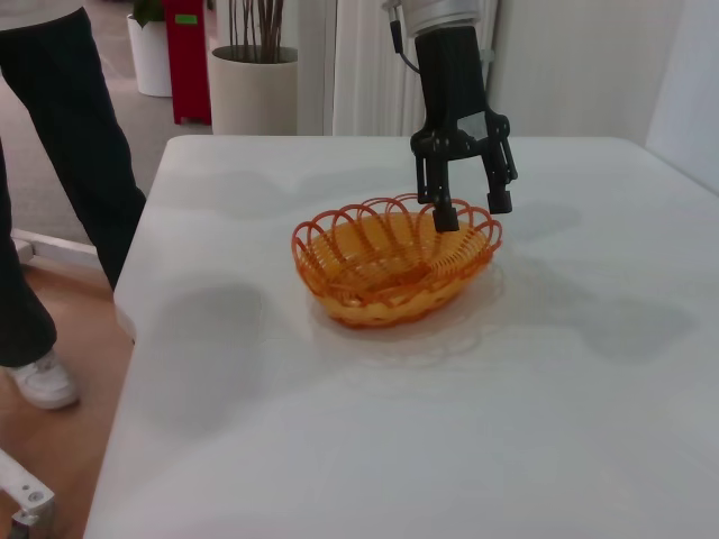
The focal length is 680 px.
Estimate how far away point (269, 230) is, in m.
0.609
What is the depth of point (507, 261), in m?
0.571
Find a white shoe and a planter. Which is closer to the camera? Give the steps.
White shoe: pixel (46, 384), depth ≈ 152.6 cm
Planter: pixel (253, 96), depth ≈ 231.5 cm
Depths: 152.6 < 231.5
Answer: white shoe
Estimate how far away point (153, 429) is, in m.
0.377
